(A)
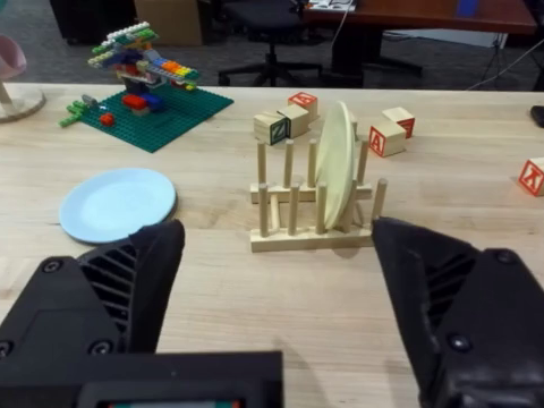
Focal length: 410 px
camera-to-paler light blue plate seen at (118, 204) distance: 16.9 inches
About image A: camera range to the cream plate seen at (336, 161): 14.2 inches
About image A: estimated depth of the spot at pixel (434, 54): 113.3 inches
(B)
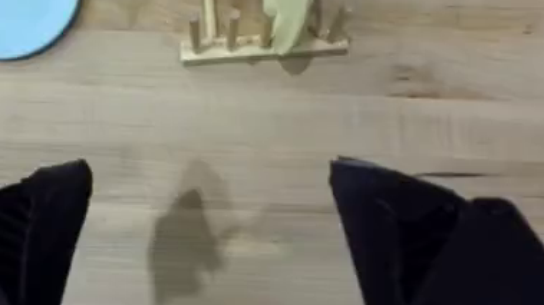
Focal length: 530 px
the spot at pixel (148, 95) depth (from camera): 15.5 inches
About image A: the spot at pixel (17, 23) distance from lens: 139.8 inches
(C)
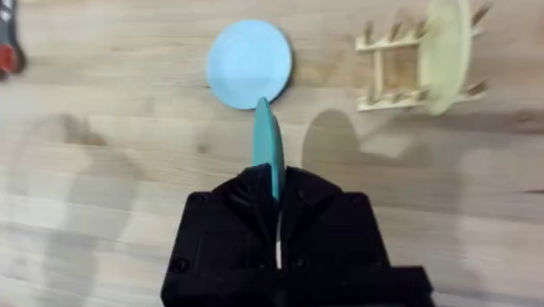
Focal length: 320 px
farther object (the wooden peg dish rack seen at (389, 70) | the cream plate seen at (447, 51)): the wooden peg dish rack
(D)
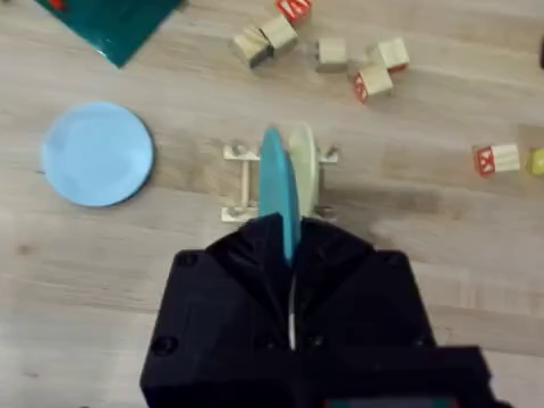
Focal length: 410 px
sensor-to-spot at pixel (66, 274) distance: 17.7 inches
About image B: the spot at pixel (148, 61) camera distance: 15.7 inches
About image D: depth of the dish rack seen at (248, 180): 18.3 inches
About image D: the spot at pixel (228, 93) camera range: 18.6 inches
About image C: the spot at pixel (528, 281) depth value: 13.2 inches
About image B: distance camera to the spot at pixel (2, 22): 15.3 inches
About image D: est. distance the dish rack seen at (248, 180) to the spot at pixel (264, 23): 6.8 inches
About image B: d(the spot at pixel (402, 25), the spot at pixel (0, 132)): 12.7 inches
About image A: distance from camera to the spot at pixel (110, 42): 20.7 inches
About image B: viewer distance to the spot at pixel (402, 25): 16.6 inches
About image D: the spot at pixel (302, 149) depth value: 15.2 inches
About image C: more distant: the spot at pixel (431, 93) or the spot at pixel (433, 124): the spot at pixel (433, 124)
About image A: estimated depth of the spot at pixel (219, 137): 20.9 inches
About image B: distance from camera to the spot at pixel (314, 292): 15.0 inches
